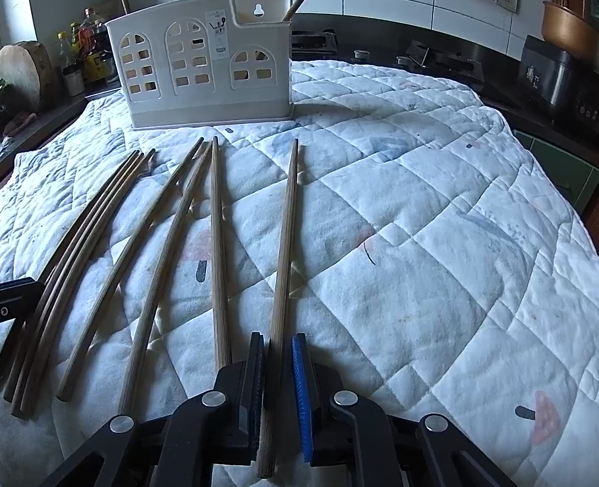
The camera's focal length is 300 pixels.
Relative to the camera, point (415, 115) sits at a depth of 0.327 meters.
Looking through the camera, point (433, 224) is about 0.184 meters away.
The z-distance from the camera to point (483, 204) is 0.205 meters.
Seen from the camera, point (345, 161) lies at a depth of 0.235 meters.
